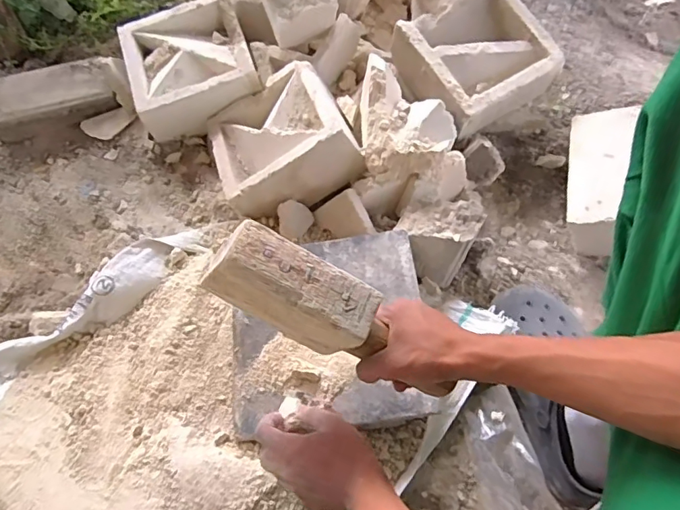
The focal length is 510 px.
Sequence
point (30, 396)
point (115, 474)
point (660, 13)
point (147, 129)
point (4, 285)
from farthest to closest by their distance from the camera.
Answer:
1. point (660, 13)
2. point (147, 129)
3. point (4, 285)
4. point (30, 396)
5. point (115, 474)

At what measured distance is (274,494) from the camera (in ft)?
1.838

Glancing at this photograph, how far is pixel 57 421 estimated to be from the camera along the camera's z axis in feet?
2.072

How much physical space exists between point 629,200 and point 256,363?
43.4 cm

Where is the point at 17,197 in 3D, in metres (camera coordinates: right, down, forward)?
(-0.516, -0.092, 0.810)

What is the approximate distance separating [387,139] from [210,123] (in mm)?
305

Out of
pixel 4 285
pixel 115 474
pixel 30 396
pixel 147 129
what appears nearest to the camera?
pixel 115 474

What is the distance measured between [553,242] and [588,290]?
0.293 feet

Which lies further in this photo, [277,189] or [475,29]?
[475,29]

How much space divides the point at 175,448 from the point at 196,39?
0.651 meters

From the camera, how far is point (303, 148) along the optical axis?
70.4 cm

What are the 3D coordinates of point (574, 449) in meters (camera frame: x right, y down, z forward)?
(0.264, 0.219, 0.569)

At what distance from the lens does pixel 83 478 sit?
1.877 ft

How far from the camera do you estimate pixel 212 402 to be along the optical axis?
0.614 meters

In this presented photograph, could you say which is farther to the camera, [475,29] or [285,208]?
[475,29]

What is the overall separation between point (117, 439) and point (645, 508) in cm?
53.6

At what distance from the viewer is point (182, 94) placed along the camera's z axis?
793 mm

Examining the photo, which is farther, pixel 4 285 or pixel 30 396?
pixel 4 285

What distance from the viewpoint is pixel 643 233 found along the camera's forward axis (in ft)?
1.295

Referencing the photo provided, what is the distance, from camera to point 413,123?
0.717 metres

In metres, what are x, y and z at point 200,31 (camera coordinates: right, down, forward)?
(-0.244, -0.389, 0.881)

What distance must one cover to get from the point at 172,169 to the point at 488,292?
0.550m

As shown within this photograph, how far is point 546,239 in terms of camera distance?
79.3 cm
